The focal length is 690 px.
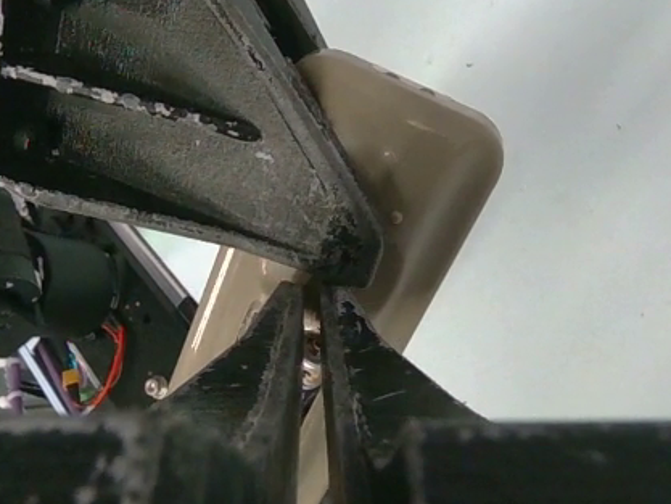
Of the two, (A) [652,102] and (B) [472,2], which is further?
(B) [472,2]

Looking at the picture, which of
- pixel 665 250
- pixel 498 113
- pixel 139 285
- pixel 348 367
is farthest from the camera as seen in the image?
pixel 139 285

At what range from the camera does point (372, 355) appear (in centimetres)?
10.1

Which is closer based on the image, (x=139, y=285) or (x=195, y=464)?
(x=195, y=464)

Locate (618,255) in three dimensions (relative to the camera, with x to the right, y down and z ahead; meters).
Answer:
(0.126, 0.001, 0.313)

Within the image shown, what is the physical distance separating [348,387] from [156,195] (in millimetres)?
68

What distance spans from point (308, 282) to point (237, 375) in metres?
0.05

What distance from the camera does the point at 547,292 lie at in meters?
0.33

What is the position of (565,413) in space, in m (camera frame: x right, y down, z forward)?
(0.103, 0.072, 0.317)

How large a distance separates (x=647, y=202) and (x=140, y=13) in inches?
10.04

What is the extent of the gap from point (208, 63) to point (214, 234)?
33 mm

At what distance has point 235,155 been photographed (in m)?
0.13

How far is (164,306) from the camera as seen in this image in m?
0.42

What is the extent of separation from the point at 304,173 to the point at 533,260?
223 millimetres

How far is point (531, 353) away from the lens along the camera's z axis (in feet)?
1.07

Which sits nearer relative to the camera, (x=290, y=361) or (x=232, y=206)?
(x=290, y=361)

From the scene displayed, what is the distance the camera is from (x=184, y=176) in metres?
0.14

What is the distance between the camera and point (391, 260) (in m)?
0.14

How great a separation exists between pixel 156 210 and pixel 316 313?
38mm

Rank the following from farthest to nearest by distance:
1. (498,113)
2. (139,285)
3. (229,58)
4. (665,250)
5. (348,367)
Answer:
(139,285) > (498,113) > (665,250) > (229,58) > (348,367)

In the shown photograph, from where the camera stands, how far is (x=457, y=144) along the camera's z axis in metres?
0.13

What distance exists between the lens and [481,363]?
1.104ft

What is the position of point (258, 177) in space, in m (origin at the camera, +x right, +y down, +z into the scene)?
(-0.015, -0.014, 0.133)
